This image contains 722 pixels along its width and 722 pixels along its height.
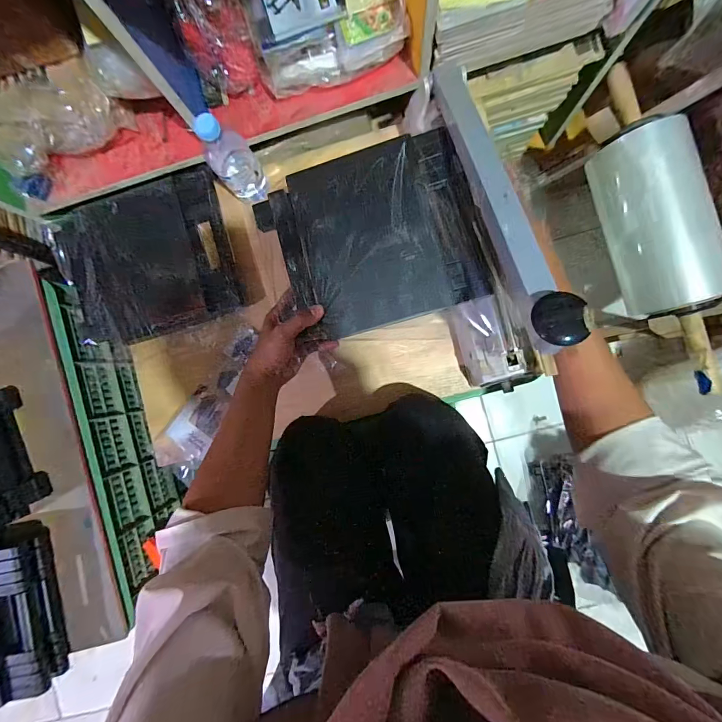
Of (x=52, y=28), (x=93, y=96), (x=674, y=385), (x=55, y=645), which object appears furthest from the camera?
(x=674, y=385)

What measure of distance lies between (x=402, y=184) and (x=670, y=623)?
1.496 feet

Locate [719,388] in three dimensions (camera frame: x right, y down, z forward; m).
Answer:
(0.553, 0.042, 0.552)

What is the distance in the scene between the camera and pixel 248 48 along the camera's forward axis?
0.450m

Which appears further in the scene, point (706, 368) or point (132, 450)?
point (132, 450)

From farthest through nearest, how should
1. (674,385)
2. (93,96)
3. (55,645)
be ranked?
(674,385) → (55,645) → (93,96)

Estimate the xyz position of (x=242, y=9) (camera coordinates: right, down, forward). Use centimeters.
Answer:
(-14.2, -42.1, 42.8)

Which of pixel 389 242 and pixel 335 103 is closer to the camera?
pixel 389 242

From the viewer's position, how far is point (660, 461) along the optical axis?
0.299 meters

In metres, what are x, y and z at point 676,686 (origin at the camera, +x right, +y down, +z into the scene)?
(0.134, 0.138, 0.152)

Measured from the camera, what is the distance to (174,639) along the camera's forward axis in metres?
0.240

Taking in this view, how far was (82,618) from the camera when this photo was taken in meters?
0.550

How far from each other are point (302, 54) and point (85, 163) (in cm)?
33.6

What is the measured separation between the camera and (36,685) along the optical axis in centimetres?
49.6

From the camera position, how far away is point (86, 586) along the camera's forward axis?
55.4cm

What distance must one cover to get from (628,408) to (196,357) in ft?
1.768

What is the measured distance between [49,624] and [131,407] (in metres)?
0.342

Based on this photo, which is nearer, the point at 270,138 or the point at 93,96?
the point at 93,96

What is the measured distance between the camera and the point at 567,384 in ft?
1.190

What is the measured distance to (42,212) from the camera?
0.519 m

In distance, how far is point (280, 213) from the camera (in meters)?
0.432

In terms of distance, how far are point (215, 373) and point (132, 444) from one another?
0.957 feet

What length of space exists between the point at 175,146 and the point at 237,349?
29.7 centimetres
